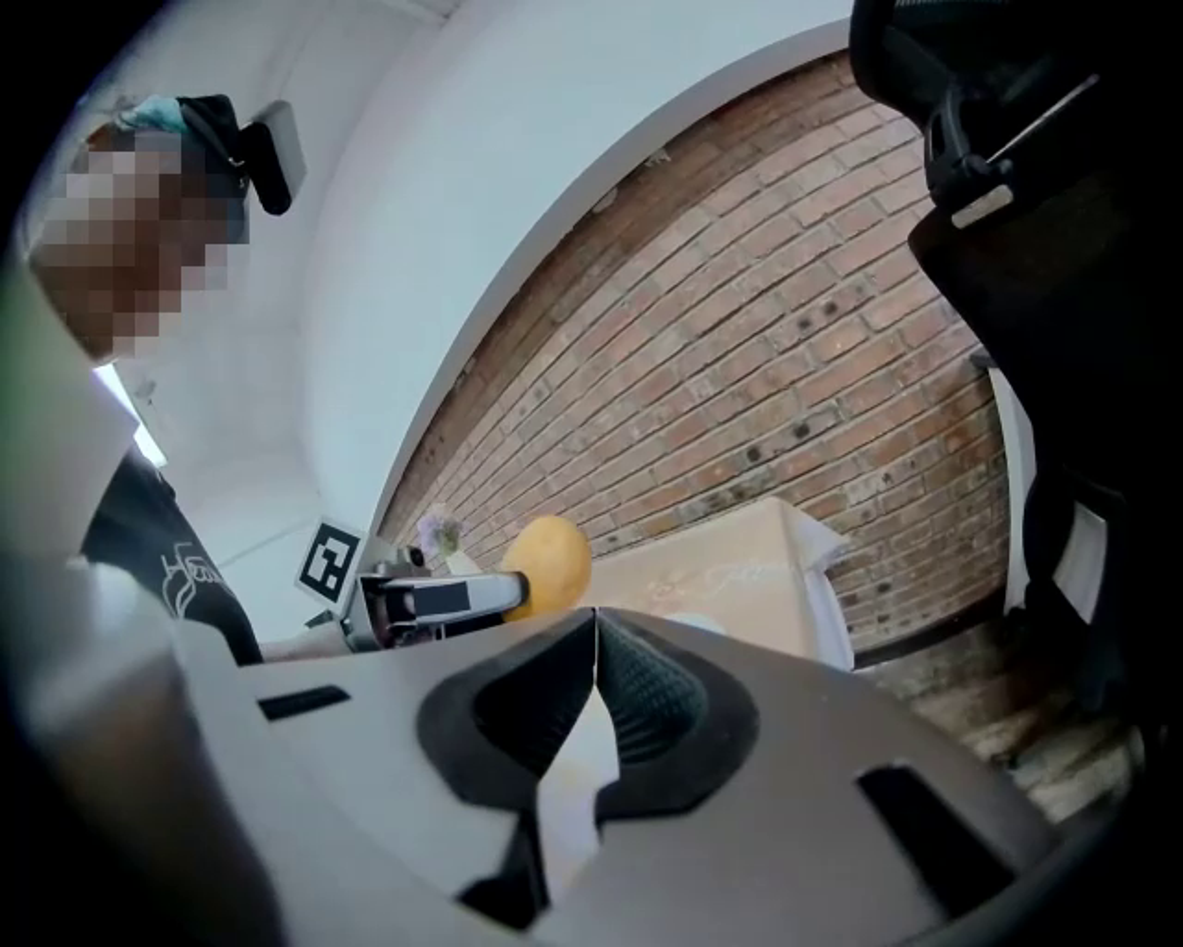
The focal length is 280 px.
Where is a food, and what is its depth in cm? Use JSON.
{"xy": [546, 563], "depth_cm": 19.4}
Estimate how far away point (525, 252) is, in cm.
51.8
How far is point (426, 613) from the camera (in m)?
0.167
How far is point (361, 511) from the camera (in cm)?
164.6
